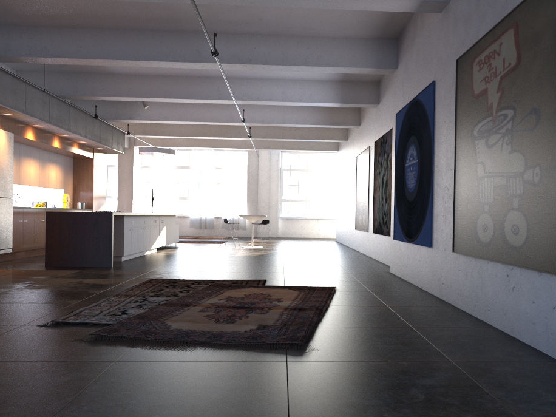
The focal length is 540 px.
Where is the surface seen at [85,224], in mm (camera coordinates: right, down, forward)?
(-3350, 289, 9617)

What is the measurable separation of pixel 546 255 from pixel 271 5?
14.4 ft

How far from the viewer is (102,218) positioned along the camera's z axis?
31.6 ft

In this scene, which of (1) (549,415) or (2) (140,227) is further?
(2) (140,227)

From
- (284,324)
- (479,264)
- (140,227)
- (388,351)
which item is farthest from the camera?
(140,227)

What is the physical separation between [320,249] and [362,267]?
5168 millimetres

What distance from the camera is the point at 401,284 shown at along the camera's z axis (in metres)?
7.57

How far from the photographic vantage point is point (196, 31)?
9025 mm

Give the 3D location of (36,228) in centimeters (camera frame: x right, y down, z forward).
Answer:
(-510, 43, 1176)

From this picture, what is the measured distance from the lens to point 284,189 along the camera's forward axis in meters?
23.6

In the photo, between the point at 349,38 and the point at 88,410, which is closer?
the point at 88,410

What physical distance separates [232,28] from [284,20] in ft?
3.09

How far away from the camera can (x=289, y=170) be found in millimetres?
23625

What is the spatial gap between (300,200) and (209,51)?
48.7 feet

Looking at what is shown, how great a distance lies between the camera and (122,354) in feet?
12.1

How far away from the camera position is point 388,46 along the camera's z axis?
29.7 feet

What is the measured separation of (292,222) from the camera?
2348 cm

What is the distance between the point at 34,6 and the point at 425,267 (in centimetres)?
677

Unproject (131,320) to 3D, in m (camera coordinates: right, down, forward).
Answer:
(-1.24, 0.95, 4.62)

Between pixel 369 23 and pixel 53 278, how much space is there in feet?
19.9

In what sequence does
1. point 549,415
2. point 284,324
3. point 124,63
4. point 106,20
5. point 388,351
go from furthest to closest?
point 124,63, point 106,20, point 284,324, point 388,351, point 549,415

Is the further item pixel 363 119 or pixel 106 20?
pixel 363 119

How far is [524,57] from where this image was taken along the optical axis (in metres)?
4.15
